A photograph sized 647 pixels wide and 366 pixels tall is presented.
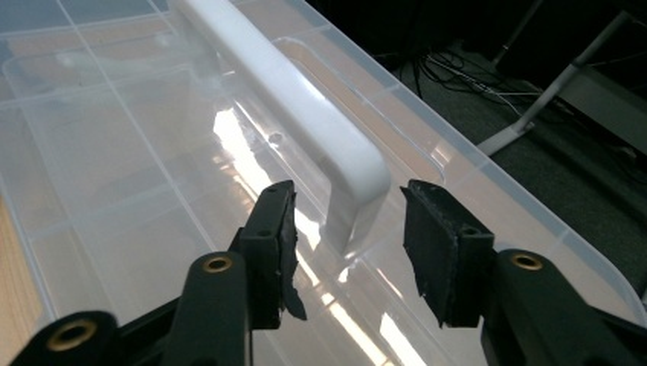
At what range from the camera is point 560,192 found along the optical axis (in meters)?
1.407

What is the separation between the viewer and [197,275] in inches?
2.58

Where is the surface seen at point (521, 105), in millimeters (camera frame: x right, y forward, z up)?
(1023, 1701, 398)

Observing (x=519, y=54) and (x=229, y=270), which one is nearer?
(x=229, y=270)

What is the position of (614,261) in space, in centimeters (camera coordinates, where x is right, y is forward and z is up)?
(109.9, 124.2, -29.6)

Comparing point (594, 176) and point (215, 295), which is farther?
point (594, 176)

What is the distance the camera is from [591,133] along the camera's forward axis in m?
1.673

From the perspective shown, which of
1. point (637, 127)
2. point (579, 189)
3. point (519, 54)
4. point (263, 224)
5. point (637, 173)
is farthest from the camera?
point (519, 54)

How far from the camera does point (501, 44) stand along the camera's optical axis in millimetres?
1840

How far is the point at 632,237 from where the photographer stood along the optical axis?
52.47 inches

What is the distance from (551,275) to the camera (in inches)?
2.48

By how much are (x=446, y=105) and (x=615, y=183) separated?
0.836 meters

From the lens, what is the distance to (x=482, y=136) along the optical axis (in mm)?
1525

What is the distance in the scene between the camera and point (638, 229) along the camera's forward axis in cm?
136.0

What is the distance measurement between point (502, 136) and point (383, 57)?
26.79 inches

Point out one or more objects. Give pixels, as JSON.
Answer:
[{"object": "handle", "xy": [305, 115]}]

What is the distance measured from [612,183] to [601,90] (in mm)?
496

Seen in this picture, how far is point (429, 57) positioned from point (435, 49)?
80 millimetres
